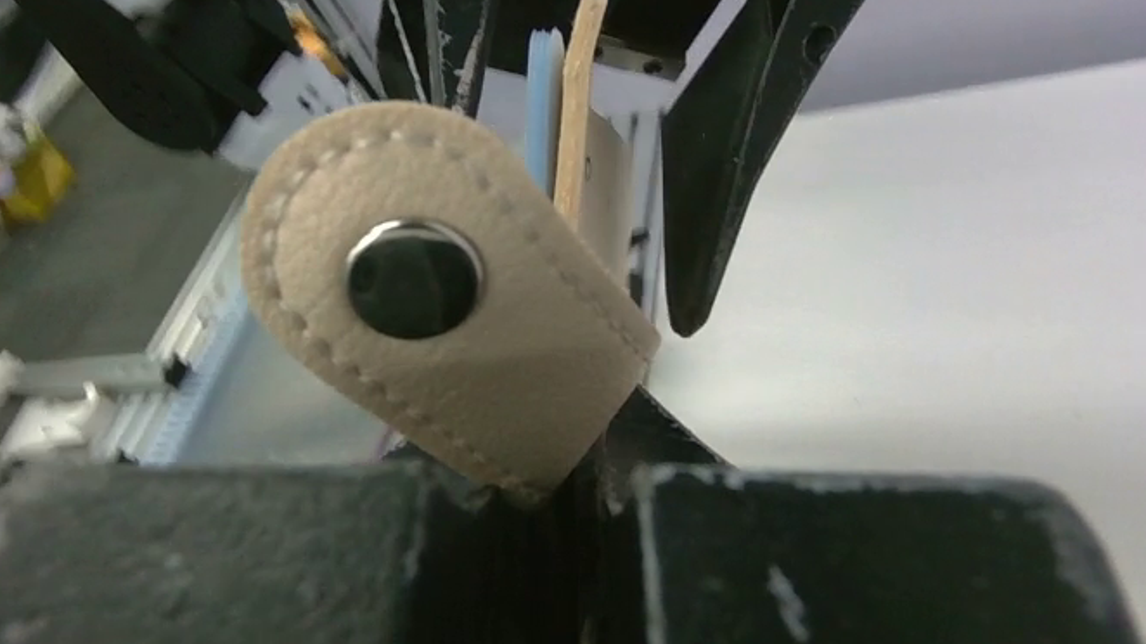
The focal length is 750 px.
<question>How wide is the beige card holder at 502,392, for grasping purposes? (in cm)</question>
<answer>2.5 cm.</answer>
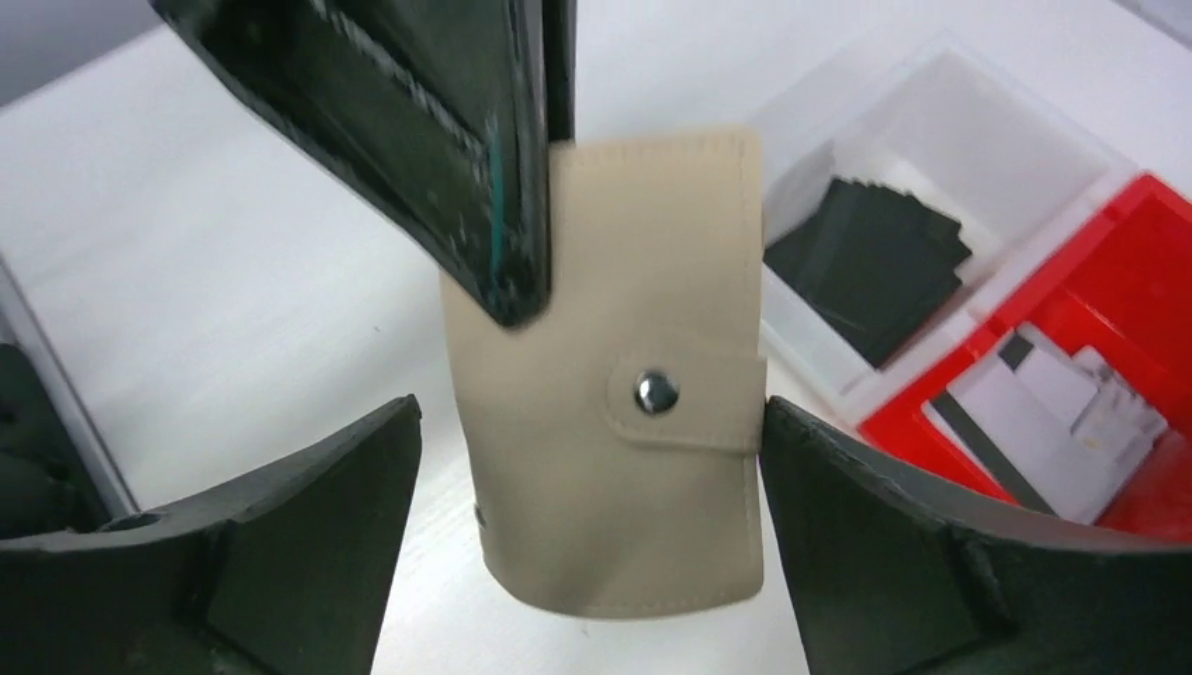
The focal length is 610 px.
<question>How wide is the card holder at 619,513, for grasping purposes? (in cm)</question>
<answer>7.0 cm.</answer>
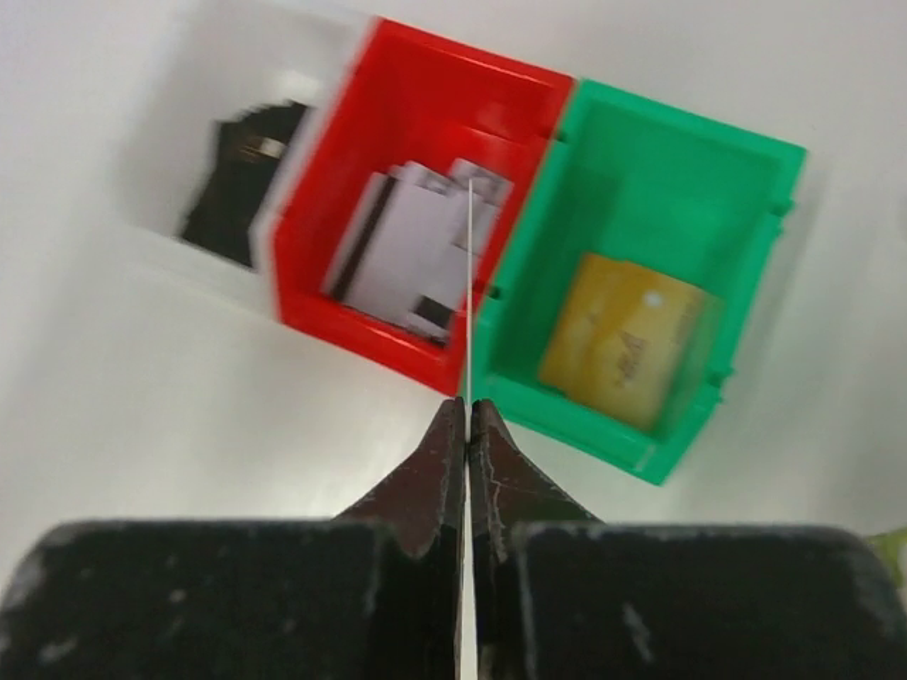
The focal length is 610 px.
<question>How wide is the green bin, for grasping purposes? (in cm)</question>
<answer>11.9 cm.</answer>
